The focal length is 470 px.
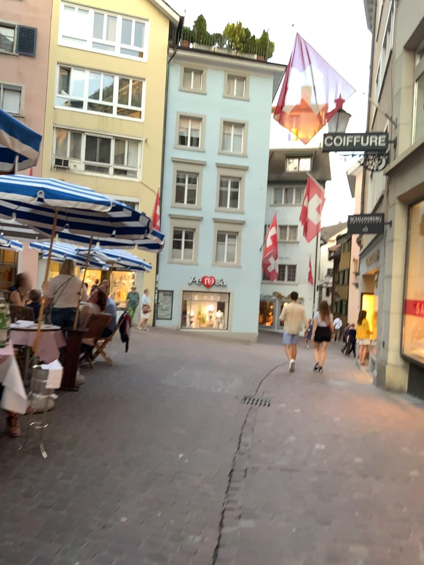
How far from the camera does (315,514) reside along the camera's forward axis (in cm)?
306

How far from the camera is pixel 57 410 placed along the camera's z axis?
4.87 meters

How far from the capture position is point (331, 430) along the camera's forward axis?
4957 mm

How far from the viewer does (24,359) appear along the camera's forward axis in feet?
11.5

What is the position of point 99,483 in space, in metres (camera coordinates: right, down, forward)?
(-0.76, 1.41, 3.22)

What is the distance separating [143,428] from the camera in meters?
4.59

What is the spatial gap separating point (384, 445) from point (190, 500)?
2.28 metres

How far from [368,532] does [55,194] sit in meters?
3.50

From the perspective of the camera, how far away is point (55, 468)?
11.1ft

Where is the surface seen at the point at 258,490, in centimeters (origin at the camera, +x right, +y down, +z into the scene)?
(34, 154, 341)

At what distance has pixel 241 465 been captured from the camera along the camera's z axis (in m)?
3.88

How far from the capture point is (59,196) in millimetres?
4215

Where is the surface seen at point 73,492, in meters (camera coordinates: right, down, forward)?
(-0.89, 1.39, 3.05)

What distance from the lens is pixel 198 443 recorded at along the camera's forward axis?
4.33 meters
